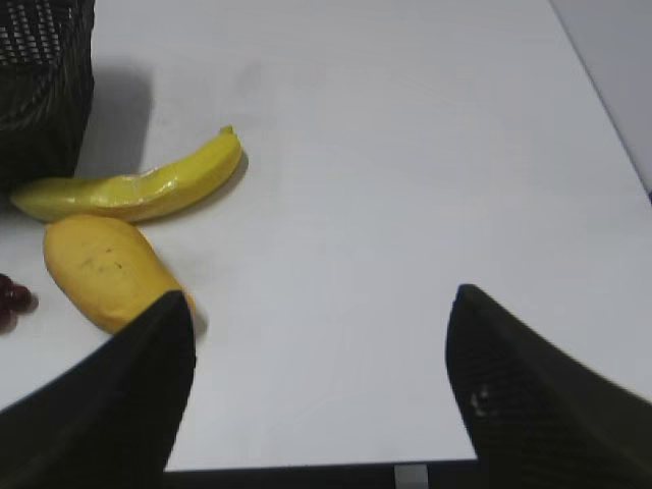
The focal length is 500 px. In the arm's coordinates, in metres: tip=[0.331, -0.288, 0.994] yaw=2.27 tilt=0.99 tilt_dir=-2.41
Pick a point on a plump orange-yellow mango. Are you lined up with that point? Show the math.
Plump orange-yellow mango: pixel (110, 269)
Where the gripper would land if it went straight down: (335, 460)
Gap right in the picture: about -0.139 m
Gap up in the picture: about 0.108 m
Picture right, in the arm's axes = (cos(yaw), sin(yaw)) = (cos(2.27), sin(2.27)) = (-0.644, 0.765)
Picture up, in the arm's axes = (-sin(yaw), cos(yaw)) = (-0.765, -0.644)
Move = gap right * picture right + gap up * picture up = -0.139 * (-0.644, 0.765) + 0.108 * (-0.765, -0.644) = (0.007, -0.176) m
New position = tip + move = (0.331, -0.288) + (0.007, -0.176) = (0.338, -0.464) m
Distance to move = sqrt(0.007^2 + (-0.176)^2) = 0.176 m
Lined up (within 0.02 m)? 0.176 >= 0.02, so no
